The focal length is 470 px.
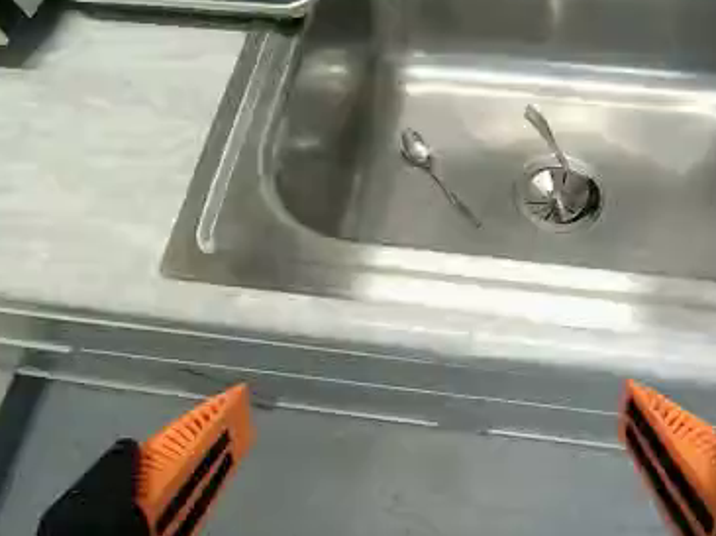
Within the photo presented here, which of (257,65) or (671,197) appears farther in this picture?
(671,197)

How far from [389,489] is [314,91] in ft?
2.918

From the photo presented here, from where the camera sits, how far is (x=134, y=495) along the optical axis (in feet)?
0.415

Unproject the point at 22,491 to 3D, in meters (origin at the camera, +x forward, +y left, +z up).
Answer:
(1.219, 0.789, -0.535)

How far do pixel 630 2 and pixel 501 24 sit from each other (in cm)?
14.9

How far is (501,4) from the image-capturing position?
0.552m

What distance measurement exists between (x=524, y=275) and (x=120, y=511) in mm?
251

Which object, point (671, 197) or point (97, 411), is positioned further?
point (97, 411)

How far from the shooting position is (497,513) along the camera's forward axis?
0.972m

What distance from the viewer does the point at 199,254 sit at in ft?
1.165

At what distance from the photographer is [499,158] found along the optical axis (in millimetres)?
587

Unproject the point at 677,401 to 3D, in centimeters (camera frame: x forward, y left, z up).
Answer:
(28.2, -21.3, -9.0)

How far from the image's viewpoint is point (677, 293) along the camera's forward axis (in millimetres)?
275

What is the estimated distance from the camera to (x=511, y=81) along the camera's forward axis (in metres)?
0.604

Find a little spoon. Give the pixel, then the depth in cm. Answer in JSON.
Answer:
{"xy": [418, 150], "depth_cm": 59.1}

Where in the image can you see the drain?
(575, 209)

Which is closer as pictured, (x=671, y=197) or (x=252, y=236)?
(x=252, y=236)

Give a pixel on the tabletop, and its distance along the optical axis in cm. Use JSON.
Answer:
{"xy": [44, 150], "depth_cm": 42.0}

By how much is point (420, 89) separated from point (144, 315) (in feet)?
1.465

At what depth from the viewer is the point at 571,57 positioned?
57.6cm
